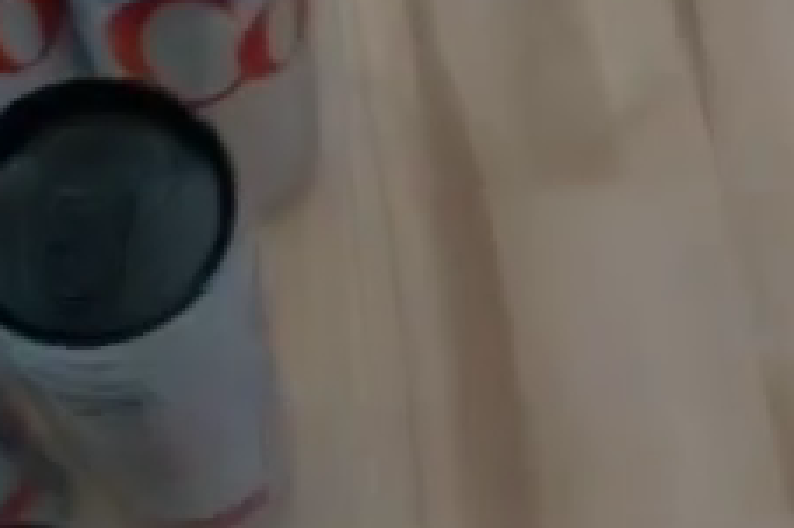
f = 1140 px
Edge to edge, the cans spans 4.9 centimetres.
